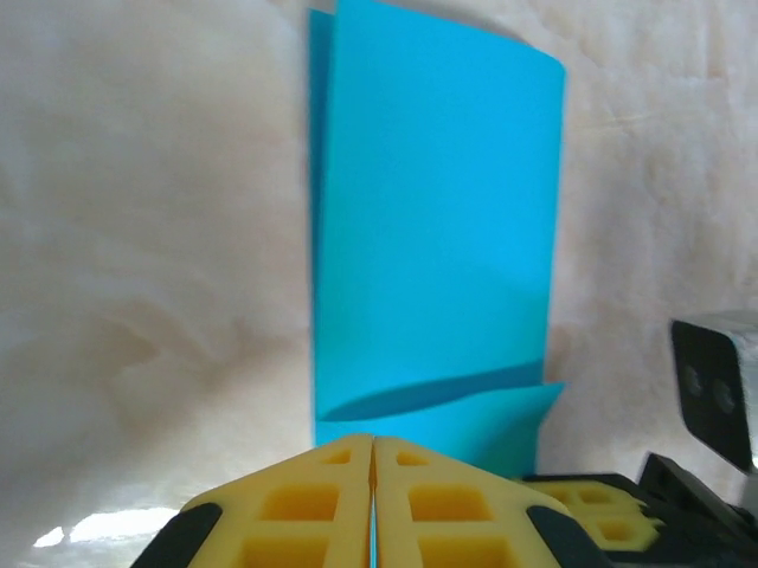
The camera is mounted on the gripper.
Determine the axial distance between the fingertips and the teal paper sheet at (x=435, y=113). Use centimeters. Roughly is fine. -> Around 7 centimeters.
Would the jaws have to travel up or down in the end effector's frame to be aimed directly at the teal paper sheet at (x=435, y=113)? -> Up.
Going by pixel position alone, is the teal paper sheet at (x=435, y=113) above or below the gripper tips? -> Above.
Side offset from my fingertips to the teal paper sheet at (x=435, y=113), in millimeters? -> Right: 16 millimeters.
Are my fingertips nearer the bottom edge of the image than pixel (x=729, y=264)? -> Yes.
